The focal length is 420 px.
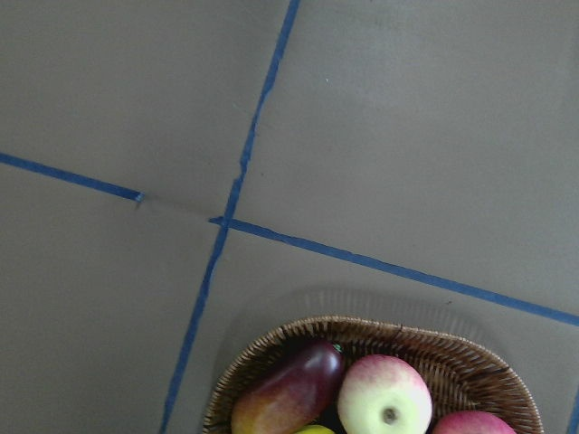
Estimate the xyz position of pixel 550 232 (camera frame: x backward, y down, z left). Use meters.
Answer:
(-0.428, 0.018, -0.266)

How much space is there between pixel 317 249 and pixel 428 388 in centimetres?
16.9

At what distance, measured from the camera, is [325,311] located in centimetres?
42.3

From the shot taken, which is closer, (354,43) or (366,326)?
(366,326)

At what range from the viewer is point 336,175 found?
427mm

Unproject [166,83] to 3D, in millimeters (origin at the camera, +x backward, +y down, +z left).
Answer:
(-428, -135, 127)

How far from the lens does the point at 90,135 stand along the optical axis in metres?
0.427

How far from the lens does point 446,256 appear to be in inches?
16.78

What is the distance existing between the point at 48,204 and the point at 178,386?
22.7 centimetres

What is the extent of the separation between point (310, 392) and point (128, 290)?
20.8 centimetres

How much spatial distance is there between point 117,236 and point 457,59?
0.393m

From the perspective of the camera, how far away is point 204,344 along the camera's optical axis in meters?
0.421

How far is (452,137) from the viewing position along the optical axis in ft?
1.407

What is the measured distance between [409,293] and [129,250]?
287 mm

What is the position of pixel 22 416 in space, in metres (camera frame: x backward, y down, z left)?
(-0.419, 0.203, 0.271)

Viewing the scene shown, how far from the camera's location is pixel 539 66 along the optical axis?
16.98 inches

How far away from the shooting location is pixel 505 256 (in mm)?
427

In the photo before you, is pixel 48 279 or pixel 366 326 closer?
pixel 366 326

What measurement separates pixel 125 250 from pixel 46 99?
176 millimetres

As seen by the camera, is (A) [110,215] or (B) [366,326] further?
(A) [110,215]

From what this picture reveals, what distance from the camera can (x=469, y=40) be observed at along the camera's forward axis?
432 mm
